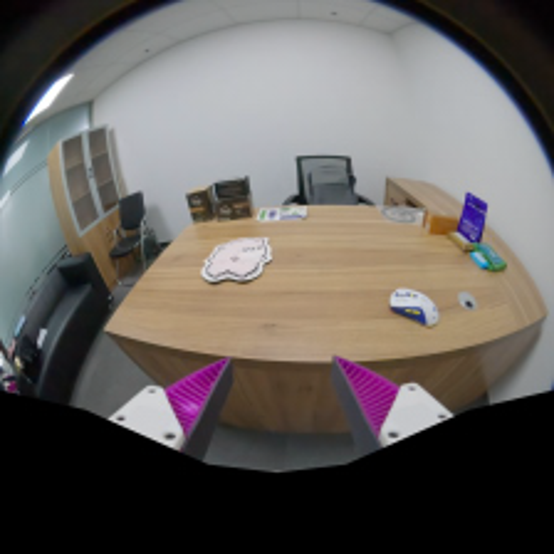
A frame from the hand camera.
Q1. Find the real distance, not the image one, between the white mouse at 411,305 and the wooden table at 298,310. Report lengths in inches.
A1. Around 9.3 inches.

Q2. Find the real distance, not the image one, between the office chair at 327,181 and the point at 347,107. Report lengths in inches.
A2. Around 31.1 inches.

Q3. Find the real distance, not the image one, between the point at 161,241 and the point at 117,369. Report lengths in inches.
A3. Around 68.0 inches.

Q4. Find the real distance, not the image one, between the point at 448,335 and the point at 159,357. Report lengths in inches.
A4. Around 25.1 inches.

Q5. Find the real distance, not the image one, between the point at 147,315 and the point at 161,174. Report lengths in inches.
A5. Around 79.9 inches.

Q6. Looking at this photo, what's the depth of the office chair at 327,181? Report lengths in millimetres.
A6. Around 1356 millimetres.

